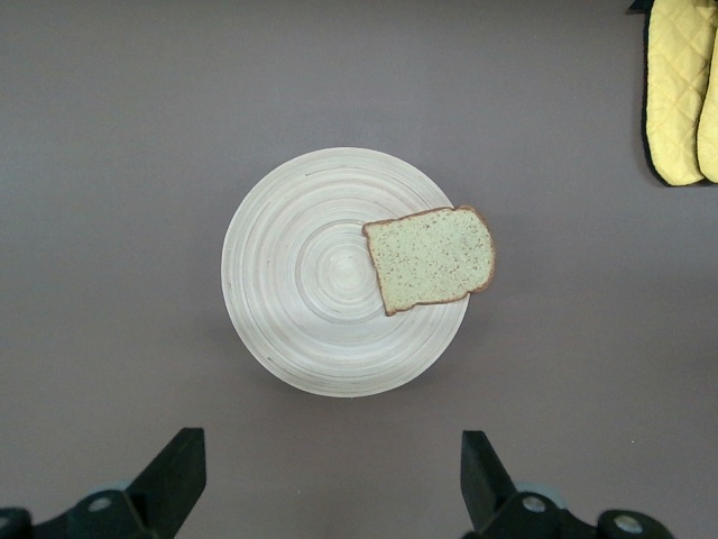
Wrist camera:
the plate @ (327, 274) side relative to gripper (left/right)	left
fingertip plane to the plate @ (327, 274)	15.1 inches
